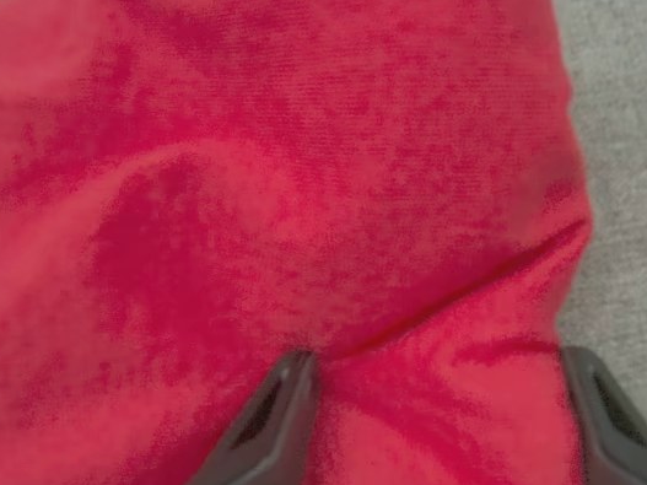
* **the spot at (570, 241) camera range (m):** 0.096
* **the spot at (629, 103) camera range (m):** 0.114
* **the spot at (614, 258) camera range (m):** 0.097
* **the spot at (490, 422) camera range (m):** 0.085
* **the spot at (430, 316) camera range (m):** 0.099
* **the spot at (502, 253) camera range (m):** 0.095
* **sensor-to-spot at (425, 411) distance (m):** 0.091
